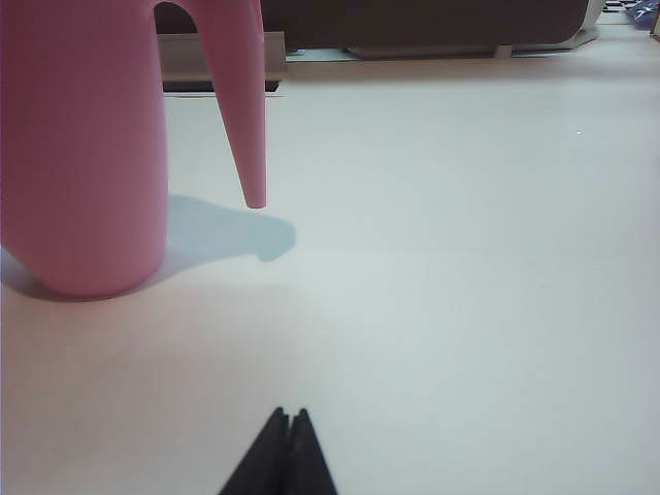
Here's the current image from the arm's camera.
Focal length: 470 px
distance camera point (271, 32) It's 0.714 m away.
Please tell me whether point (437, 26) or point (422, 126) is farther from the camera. Point (437, 26) is more distant.
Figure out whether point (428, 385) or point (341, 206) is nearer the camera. The closer one is point (428, 385).
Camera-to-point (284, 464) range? The depth is 0.092 m.
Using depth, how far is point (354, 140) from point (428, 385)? Estimated: 0.321 m.
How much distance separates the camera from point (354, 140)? Around 0.507 m.
